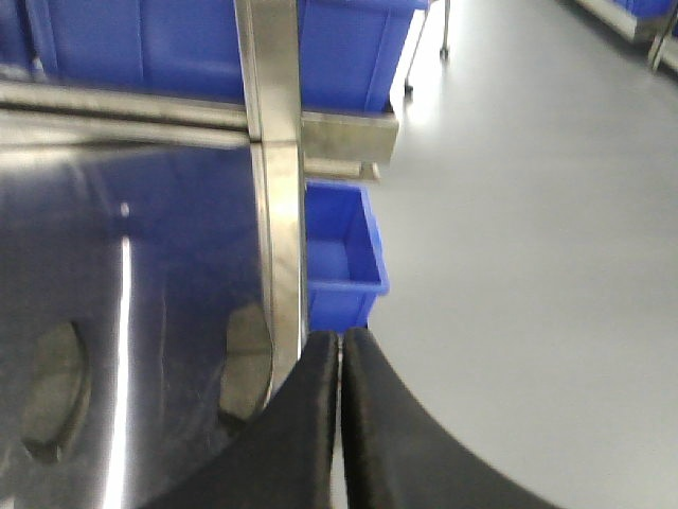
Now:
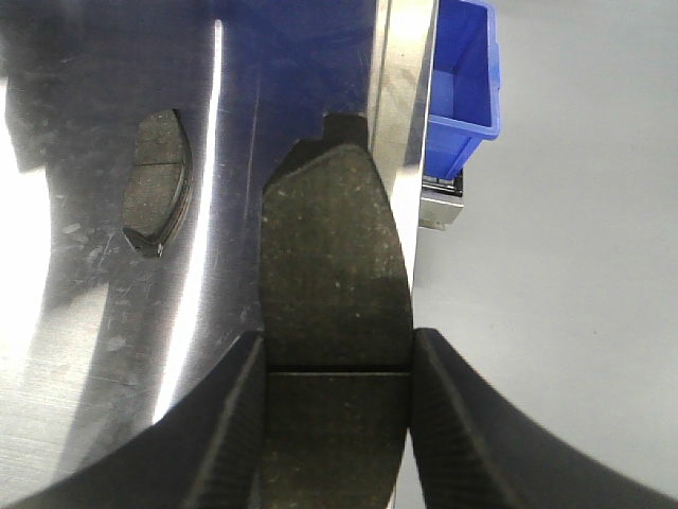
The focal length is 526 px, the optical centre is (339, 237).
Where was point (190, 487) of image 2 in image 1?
on the gripper
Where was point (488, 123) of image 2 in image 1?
[379, 281]
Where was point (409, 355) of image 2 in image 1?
moved
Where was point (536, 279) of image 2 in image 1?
[458, 421]
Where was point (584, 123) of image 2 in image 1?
[466, 268]
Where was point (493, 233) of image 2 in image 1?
[409, 382]
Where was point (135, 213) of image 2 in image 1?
[34, 423]
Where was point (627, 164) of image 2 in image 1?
[511, 299]
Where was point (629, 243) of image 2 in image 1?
[531, 370]
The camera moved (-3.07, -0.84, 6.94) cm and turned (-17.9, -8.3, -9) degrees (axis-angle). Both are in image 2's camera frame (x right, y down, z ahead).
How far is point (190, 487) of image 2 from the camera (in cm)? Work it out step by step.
Match in image 1: it moves with the camera, so can't triangulate
Depth ≈ 6.3 cm
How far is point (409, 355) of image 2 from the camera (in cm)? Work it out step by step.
Match in image 1: it moved, so can't triangulate
Depth ≈ 13.3 cm
